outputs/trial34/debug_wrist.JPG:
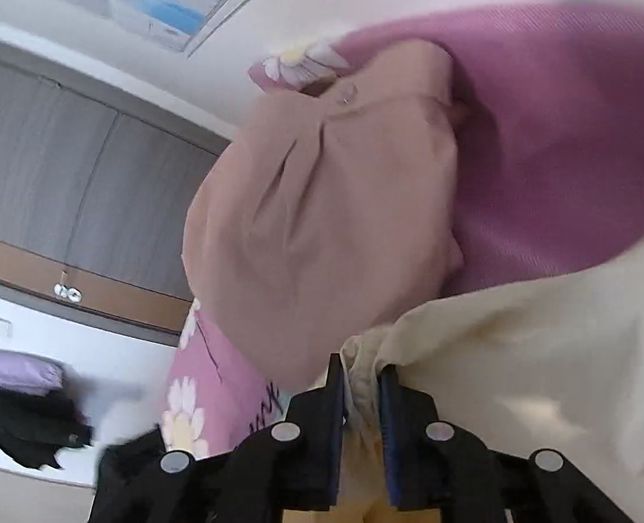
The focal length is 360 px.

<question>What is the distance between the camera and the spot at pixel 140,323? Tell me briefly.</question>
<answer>Depth: 1400mm.</answer>
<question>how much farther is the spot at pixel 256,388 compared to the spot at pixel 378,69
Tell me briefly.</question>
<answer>My estimate is 75mm.</answer>
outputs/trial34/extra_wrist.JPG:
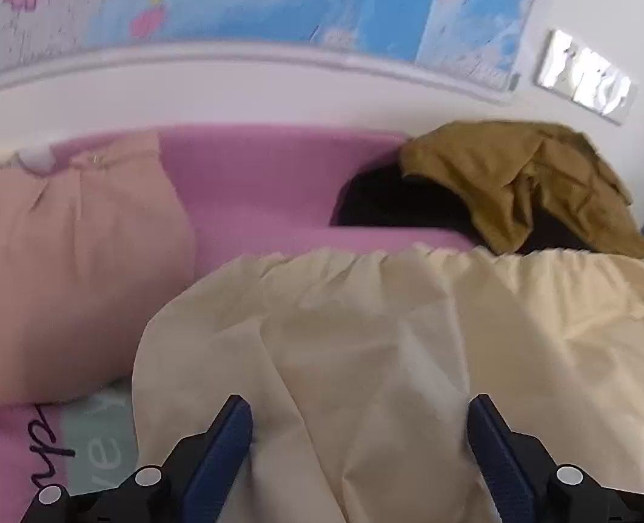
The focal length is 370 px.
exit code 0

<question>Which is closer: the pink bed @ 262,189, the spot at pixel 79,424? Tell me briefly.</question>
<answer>The spot at pixel 79,424 is nearer.</answer>
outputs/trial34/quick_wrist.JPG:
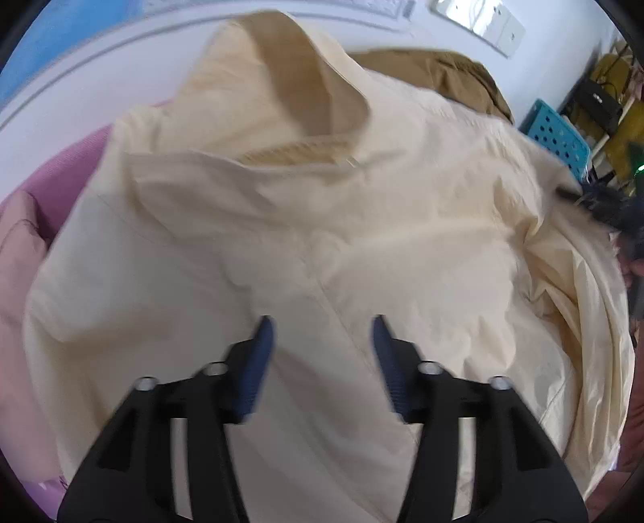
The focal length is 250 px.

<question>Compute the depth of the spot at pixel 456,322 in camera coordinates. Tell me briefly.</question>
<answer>Somewhere near 192mm.</answer>
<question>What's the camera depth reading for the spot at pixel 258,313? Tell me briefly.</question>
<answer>Somewhere near 178mm.</answer>
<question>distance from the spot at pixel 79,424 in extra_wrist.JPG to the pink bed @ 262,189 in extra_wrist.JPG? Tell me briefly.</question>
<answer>300mm</answer>
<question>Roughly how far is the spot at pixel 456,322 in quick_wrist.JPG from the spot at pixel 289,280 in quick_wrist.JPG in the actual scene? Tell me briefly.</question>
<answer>Best guess: 150mm.</answer>
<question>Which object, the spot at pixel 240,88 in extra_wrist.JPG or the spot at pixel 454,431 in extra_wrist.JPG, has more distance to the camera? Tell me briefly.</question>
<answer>Probably the spot at pixel 240,88 in extra_wrist.JPG.</answer>
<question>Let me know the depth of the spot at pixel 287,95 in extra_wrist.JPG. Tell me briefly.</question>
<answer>That's 366mm.</answer>
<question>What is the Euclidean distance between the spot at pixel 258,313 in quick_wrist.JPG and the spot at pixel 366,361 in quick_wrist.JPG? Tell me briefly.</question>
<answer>Around 90mm.</answer>
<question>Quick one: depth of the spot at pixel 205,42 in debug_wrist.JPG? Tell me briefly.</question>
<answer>I'd estimate 392mm.</answer>
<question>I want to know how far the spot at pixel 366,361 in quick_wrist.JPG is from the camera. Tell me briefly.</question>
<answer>Estimated at 176mm.</answer>
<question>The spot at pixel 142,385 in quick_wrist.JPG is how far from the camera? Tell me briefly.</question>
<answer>Looks like 64mm.</answer>
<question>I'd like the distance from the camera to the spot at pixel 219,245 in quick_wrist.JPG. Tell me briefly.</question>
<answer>Estimated at 191mm.</answer>
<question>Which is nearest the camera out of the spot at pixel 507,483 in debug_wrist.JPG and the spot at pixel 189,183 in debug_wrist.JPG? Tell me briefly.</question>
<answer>That's the spot at pixel 507,483 in debug_wrist.JPG.</answer>
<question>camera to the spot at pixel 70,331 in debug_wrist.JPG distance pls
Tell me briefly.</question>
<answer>I'd say 1232mm.</answer>
